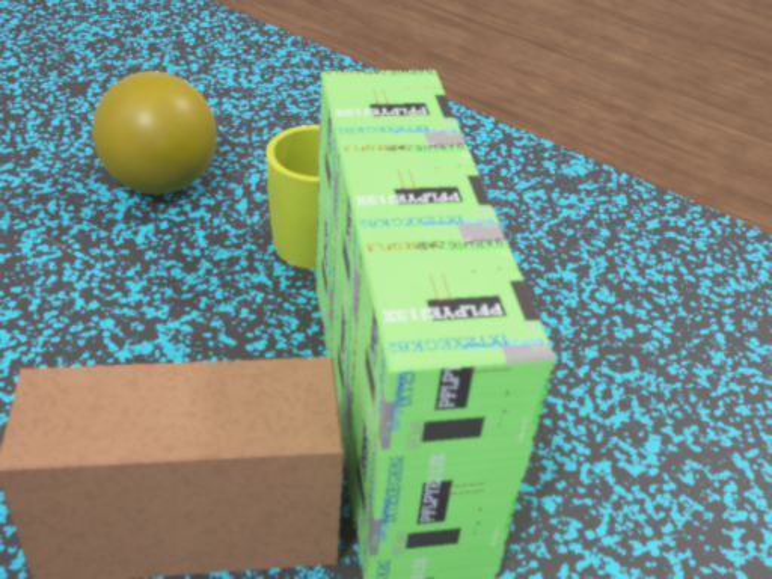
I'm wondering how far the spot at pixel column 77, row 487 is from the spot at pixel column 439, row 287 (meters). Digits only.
0.13

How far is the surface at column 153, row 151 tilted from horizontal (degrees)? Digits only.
75

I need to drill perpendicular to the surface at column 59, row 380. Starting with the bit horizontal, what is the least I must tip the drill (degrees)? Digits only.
90

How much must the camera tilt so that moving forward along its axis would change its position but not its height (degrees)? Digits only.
41

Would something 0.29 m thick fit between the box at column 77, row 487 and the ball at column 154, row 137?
no

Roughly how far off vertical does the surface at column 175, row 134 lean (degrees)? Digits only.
27

